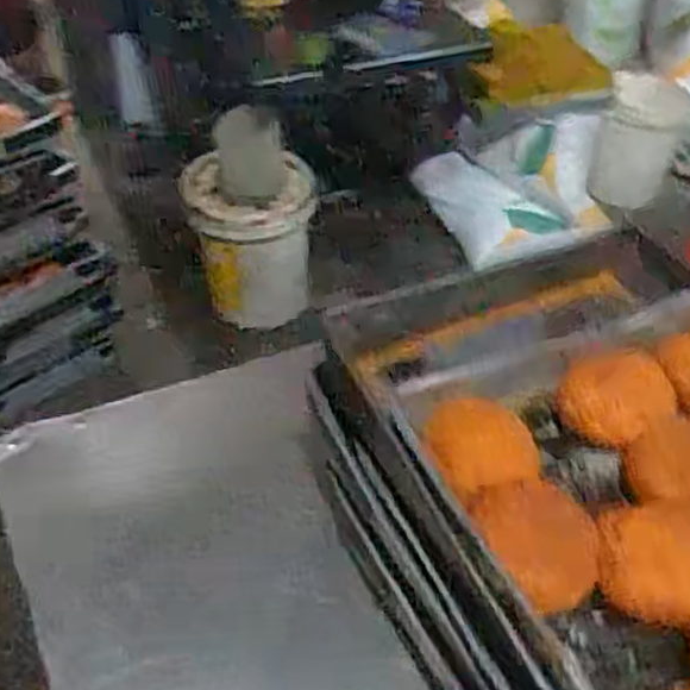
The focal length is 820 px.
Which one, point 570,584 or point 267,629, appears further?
point 267,629

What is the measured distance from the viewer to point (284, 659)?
2.163 ft

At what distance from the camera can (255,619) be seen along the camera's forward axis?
68.9 cm

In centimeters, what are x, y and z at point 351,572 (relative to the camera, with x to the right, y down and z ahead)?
(0.6, 19.6, 70.4)

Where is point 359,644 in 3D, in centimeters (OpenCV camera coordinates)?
(1.2, 24.1, 65.6)

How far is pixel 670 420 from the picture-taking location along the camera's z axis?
641mm

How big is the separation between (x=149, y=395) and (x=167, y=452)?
0.337 feet

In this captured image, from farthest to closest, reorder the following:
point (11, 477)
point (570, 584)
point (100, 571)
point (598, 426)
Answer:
point (11, 477)
point (100, 571)
point (598, 426)
point (570, 584)

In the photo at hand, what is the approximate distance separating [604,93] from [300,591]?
7.480ft

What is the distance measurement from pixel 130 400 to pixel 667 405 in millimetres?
550

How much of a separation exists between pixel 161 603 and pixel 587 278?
0.510 m

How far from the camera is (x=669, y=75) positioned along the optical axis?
2.659m

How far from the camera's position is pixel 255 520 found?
0.759m

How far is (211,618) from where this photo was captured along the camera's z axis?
0.695 meters

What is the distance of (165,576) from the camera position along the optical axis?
730 millimetres

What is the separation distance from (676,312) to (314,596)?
399mm

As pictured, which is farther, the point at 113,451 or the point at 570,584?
the point at 113,451

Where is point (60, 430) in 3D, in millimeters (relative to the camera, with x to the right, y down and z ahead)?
(-286, 87, 861)

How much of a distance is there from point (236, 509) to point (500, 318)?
1.015ft

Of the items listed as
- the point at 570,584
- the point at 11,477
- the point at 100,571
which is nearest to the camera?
the point at 570,584

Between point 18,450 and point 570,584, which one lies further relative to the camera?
point 18,450

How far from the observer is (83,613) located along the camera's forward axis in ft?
2.321

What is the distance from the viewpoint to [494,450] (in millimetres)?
633
